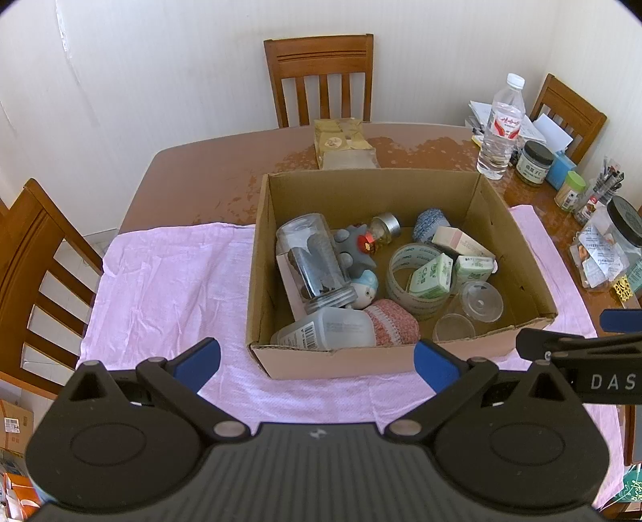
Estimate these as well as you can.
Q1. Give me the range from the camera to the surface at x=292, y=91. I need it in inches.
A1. It's 36.9 in away.

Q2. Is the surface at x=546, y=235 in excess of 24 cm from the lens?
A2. yes

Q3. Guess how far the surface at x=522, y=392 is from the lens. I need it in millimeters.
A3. About 64 mm from the camera.

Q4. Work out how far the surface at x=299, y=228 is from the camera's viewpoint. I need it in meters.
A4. The camera is 0.282 m from the surface at x=299, y=228.

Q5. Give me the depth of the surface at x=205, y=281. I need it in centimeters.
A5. 37.6 cm, roughly.

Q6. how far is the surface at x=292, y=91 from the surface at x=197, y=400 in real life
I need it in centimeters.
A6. roughly 110.2 cm

